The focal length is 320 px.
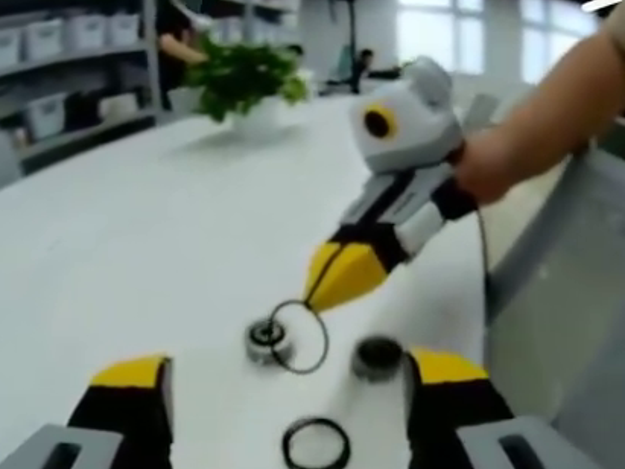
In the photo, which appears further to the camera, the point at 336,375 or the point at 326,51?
the point at 326,51

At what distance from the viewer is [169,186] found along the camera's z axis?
1.978 feet

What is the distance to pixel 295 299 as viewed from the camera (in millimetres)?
323

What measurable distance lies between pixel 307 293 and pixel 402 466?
14.2 centimetres

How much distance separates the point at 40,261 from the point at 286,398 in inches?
16.46

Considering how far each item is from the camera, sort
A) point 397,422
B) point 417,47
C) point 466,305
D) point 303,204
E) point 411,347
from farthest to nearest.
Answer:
point 417,47, point 303,204, point 466,305, point 411,347, point 397,422

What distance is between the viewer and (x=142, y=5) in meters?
1.929

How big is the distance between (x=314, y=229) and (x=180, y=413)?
30.0 cm

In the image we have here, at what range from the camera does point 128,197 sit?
560mm

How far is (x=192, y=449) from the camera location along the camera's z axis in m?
0.181

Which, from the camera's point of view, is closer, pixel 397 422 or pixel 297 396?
pixel 397 422

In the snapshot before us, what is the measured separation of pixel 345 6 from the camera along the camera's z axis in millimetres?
4148

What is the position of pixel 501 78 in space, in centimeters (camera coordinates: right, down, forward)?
(296.3, -228.0, 393.2)

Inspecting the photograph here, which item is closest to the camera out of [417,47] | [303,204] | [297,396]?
[297,396]

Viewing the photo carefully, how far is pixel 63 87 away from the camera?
6.043 ft

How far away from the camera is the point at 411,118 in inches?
8.21

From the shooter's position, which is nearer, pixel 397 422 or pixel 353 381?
pixel 397 422

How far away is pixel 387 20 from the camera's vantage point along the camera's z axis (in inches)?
165.20

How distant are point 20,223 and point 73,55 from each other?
1.711 m

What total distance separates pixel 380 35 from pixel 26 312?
17.626 ft

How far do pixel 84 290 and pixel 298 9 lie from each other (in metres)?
4.975

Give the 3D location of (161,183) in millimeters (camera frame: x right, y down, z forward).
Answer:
(-313, -103, 617)

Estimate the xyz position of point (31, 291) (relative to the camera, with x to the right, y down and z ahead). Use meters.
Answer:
(-0.362, 0.085, 0.300)
